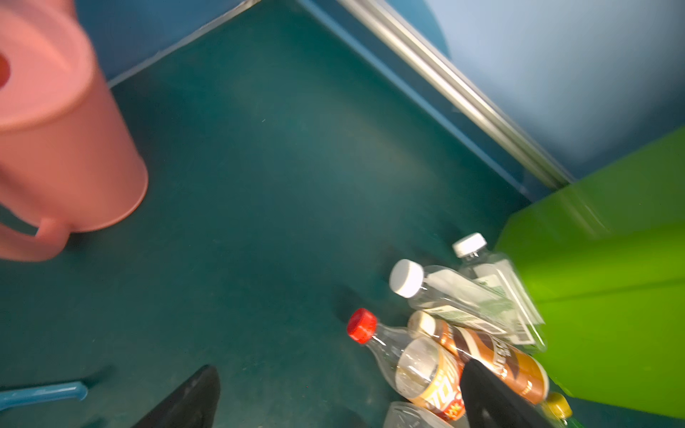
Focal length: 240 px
Would telling the robot to swing its gripper leftward in the camera frame send it away from it or toward it, with respect to the red-capped bottle at (419, 369)?
A: toward it B: away from it
-> B
To extend this photo's scene beyond the red-capped bottle at (419, 369), continuing away from the gripper, should I add canvas on the left or right edge?
A: left B: right
-> B
